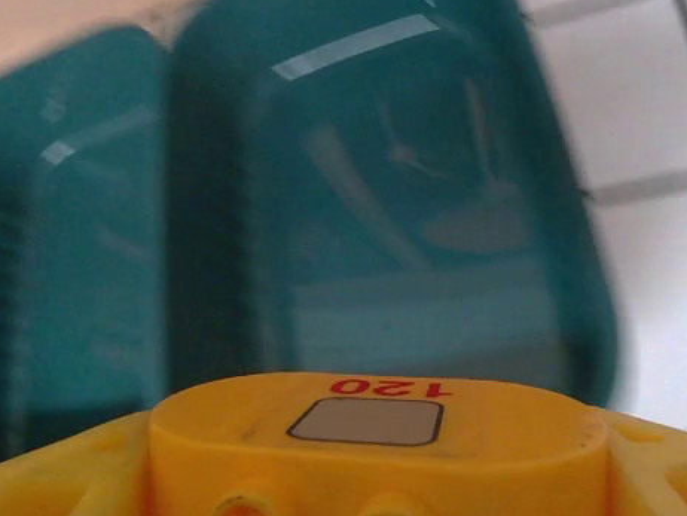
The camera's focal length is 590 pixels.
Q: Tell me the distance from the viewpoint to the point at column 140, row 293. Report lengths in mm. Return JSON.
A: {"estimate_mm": 322}
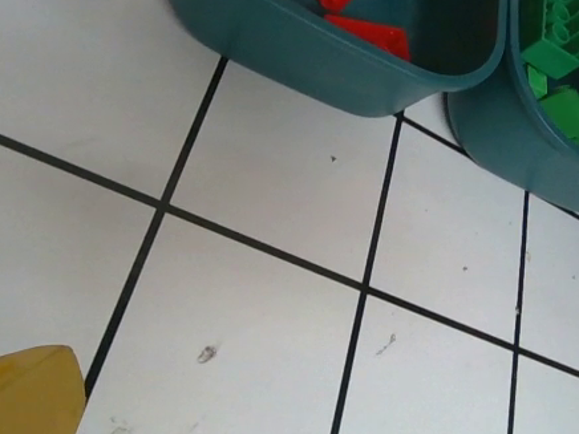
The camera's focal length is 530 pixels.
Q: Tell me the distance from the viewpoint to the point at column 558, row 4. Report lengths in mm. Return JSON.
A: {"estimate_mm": 285}
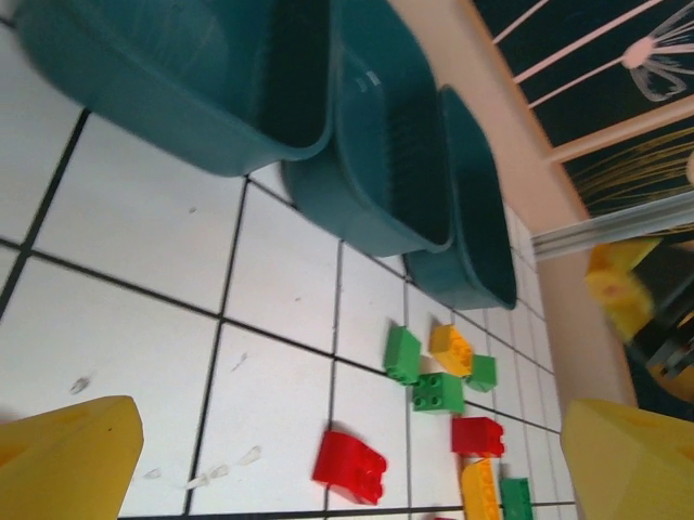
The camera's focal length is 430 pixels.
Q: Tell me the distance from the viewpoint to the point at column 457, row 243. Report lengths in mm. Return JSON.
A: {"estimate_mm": 378}
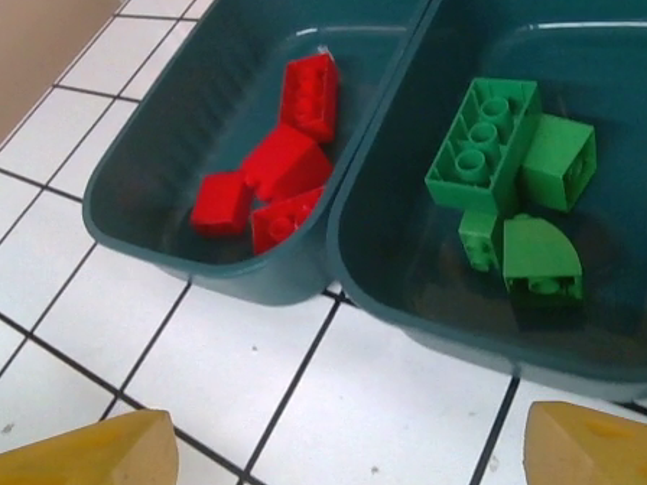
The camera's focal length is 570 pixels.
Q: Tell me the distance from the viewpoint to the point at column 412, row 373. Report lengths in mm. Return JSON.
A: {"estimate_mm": 272}
